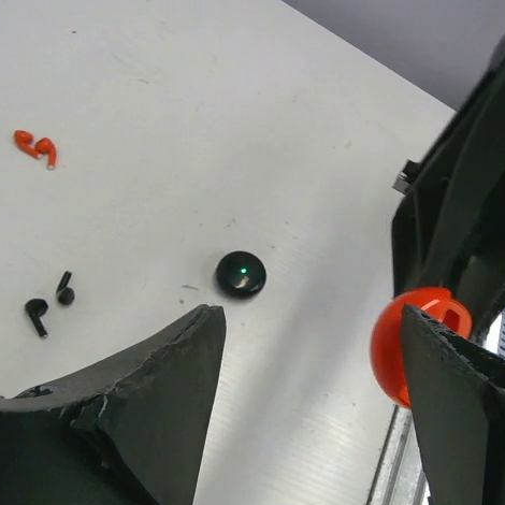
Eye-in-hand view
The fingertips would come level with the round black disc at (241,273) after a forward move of 167 mm.
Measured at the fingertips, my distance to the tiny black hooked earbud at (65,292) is 290 mm.
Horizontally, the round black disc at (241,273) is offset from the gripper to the left.
